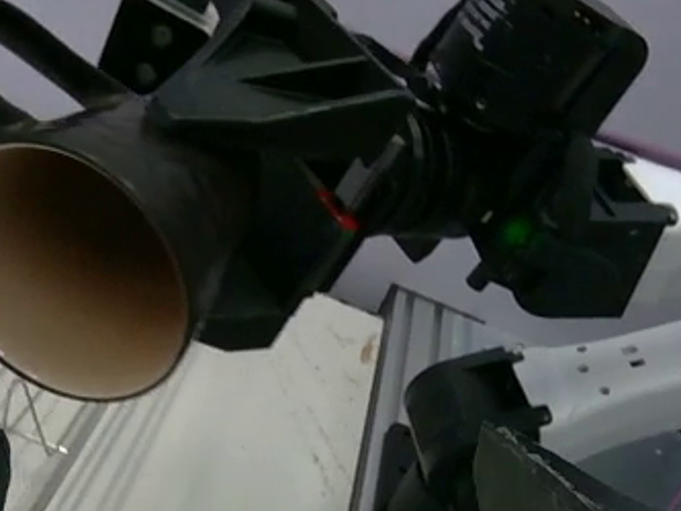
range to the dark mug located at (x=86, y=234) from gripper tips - 8.5 centimeters
